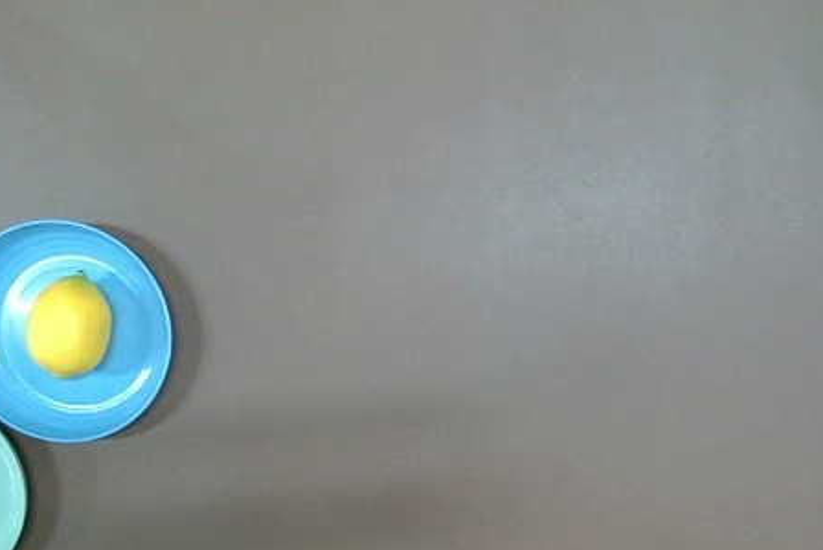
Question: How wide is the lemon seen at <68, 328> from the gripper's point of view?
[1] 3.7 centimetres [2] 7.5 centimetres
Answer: [2] 7.5 centimetres

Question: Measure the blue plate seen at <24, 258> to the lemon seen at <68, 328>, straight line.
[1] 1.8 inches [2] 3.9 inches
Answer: [2] 3.9 inches

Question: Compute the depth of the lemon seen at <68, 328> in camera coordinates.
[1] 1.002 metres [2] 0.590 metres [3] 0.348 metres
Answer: [2] 0.590 metres

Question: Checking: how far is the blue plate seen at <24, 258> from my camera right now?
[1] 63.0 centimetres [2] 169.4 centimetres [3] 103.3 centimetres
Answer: [1] 63.0 centimetres

